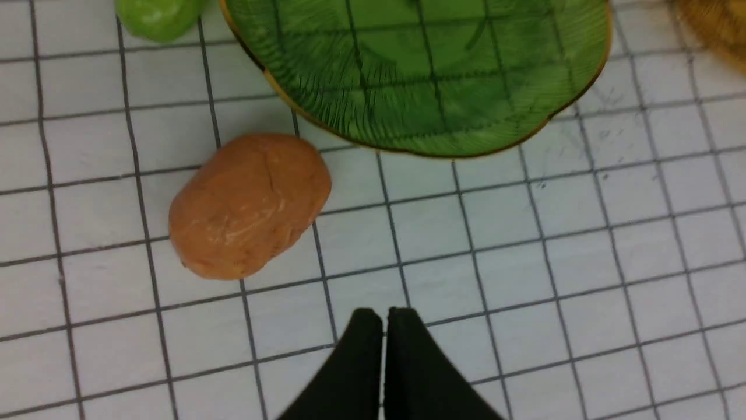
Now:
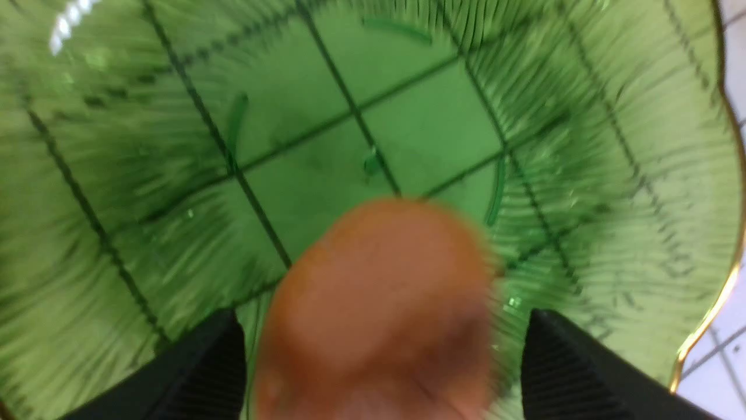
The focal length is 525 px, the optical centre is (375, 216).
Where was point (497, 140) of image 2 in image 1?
[483, 11]
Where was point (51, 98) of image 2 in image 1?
out of view
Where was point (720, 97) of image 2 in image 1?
[610, 10]
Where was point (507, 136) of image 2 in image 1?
[490, 11]
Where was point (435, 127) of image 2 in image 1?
out of view
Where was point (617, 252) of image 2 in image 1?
[534, 88]
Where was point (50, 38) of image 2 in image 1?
out of view
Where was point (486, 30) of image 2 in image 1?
out of view
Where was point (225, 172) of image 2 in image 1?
out of view
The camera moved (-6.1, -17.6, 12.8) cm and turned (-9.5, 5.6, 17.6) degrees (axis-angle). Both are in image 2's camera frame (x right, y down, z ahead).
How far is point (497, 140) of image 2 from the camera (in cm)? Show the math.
Same point in image 1: (483, 11)
Lens distortion: small
Without the rotation = (483, 11) rotated by (9.5, -5.6, -17.6) degrees = (352, -111)
Disparity in y = -111 − 140 = -251 px
Pixels from centre = -111 − 216 = -327 px
Depth = (focal length × move down − pixels from centre × move ahead) / disparity = (525 × (-17.6) − (-327) × 12.8) / (-251) = (-9240 − (-4185.6)) / (-251) = -5054.4 / (-251) = 20.1 cm
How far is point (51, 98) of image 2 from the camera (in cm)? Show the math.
Same point in image 1: out of view, so can't triangulate
Depth by eye ≈ 15.5 cm
